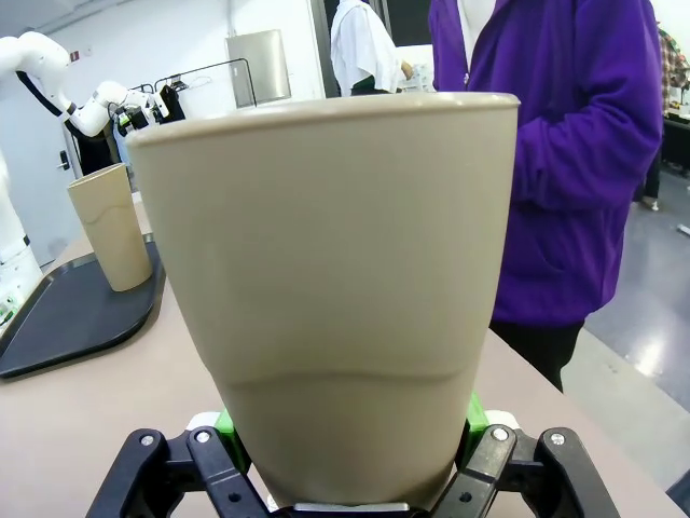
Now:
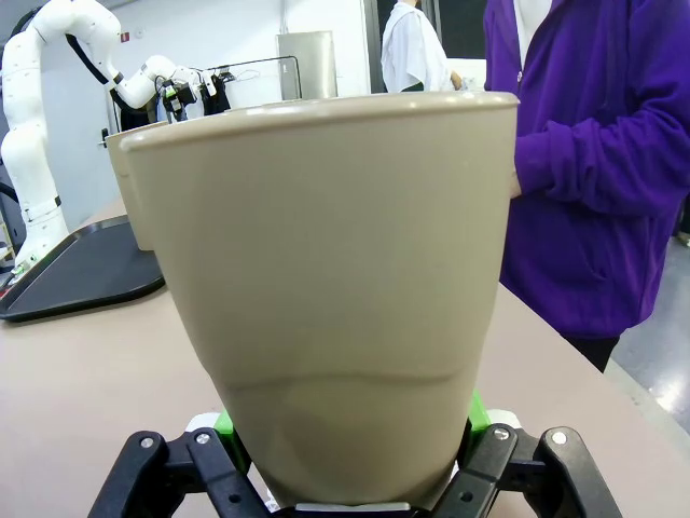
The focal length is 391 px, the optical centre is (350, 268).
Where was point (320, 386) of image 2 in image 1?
moved
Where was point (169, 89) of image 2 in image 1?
[122, 116]
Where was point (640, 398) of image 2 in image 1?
[618, 366]
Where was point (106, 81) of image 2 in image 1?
[59, 113]
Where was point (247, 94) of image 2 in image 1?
[201, 102]
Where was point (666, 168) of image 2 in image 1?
[617, 162]
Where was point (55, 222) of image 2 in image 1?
[26, 263]
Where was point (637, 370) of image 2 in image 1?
[612, 339]
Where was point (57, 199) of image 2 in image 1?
[26, 238]
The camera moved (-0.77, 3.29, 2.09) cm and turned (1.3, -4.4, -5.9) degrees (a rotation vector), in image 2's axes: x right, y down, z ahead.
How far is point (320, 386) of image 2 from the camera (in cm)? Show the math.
Match in image 1: it moved, so can't triangulate
Estimated depth ~ 7.7 cm
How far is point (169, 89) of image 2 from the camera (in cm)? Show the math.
Match in image 1: (122, 116)
Lens distortion: too large to triangulate
Estimated depth ~ 88.9 cm
